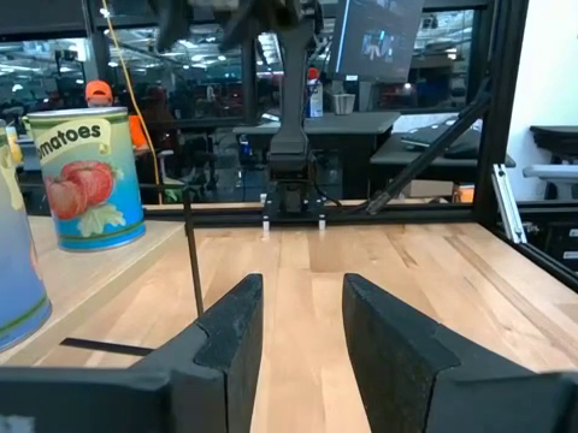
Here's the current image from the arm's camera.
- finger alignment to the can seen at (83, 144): Left by 13.2cm, then up by 1.4cm
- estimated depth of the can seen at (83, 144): 26.0cm
